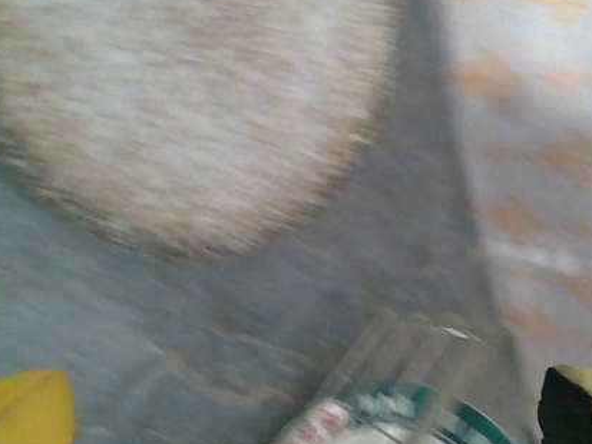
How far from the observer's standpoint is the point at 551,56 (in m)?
0.393

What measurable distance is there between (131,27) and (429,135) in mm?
274

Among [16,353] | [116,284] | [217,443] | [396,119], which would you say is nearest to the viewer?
[16,353]

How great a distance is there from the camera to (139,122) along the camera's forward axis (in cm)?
26.8

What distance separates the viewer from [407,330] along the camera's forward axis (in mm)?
475

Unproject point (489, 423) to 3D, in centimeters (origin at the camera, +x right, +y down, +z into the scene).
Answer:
(12.6, 13.1, 37.2)

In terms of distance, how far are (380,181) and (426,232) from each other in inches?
3.37

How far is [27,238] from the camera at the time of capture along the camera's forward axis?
0.840ft

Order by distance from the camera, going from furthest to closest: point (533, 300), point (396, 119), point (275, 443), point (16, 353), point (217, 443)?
point (533, 300) → point (396, 119) → point (275, 443) → point (217, 443) → point (16, 353)

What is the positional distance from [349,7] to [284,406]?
27.2cm

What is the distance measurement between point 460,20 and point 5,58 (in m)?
0.322

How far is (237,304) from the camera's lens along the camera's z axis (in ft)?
1.152

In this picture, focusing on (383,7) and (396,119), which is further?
(396,119)

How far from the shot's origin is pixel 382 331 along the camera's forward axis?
1.501 feet

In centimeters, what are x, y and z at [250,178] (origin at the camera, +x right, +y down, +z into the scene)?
(-2.6, -2.5, 32.0)

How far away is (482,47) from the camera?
1.391ft

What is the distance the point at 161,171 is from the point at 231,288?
9.8cm

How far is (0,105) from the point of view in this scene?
0.776ft

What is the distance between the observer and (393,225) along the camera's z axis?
0.448 metres

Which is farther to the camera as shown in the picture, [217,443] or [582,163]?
[582,163]

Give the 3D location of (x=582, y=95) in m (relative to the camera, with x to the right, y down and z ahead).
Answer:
(0.205, -0.091, 0.396)

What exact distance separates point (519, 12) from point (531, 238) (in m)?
0.217
